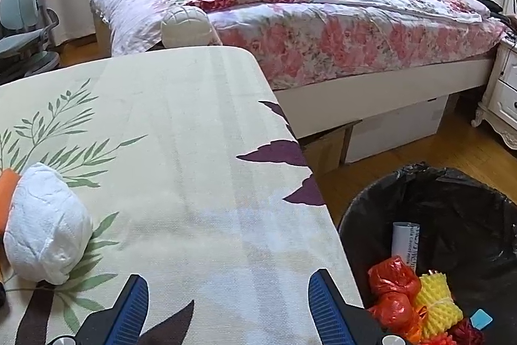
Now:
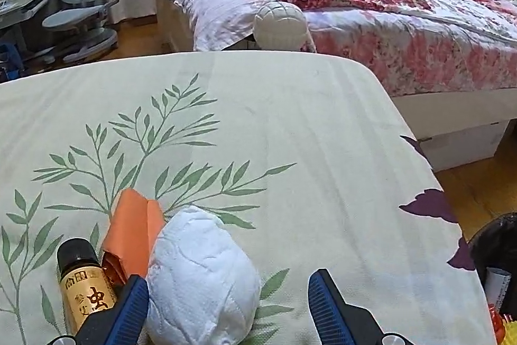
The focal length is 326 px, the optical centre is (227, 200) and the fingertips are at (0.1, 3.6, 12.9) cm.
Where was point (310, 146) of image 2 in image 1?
[163, 121]
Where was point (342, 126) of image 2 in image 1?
[199, 101]
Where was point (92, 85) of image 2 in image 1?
[4, 101]
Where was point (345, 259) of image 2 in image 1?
[169, 202]
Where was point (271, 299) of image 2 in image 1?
[102, 236]
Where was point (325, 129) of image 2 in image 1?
[182, 106]
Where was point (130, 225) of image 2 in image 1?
[4, 191]
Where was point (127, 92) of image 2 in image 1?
[30, 101]
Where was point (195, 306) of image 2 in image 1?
[37, 227]
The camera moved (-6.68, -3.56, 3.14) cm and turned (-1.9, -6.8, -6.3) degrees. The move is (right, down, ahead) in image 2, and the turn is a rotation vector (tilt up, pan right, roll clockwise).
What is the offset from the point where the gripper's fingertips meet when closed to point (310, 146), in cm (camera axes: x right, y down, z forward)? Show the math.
Match in image 1: (163, 121)
Lens distortion: small
Without the rotation = (163, 121) rotated by (1.9, 6.8, 6.3) degrees = (212, 106)
Parallax in x = 212 - 310 = -98 px
Pixels from centre = 212 - 227 = -15 px
Depth = (focal length · move right - pixels from centre · move ahead) / parallax = (326 · (-6.68) - (-15) · 3.14) / (-98) = (-2177.68 - (-47.1)) / (-98) = -2130.58 / (-98) = 21.7 cm
Right of the camera ≈ 5.7 cm
Down from the camera ≈ -3.7 cm
From the fingertips = (right, down, depth) - fingertips = (5.7, -3.7, 21.7) - (0.1, 3.6, 12.9) = (5.6, -7.3, 8.8) cm
Would closing now pinch that exact spot? no
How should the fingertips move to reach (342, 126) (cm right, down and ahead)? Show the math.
Match in image 1: (199, 101)
Lens distortion: too large to triangulate
Estimated depth ≈ 22.5 cm
Right of the camera ≈ 8.5 cm
Down from the camera ≈ -5.4 cm
From the fingertips = (right, down, depth) - fingertips = (8.5, -5.4, 22.5) - (0.1, 3.6, 12.9) = (8.4, -9.0, 9.6) cm
Would closing now pinch that exact spot? no
